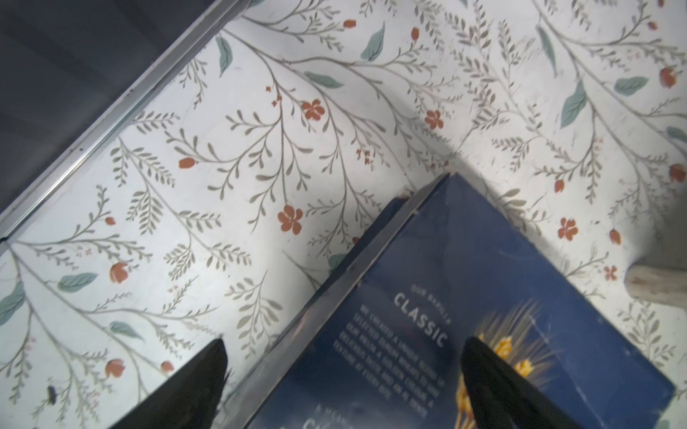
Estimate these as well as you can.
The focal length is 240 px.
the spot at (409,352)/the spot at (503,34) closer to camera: The spot at (409,352).
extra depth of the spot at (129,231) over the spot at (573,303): 5.4 centimetres.
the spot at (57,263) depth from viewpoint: 15.7 centimetres.
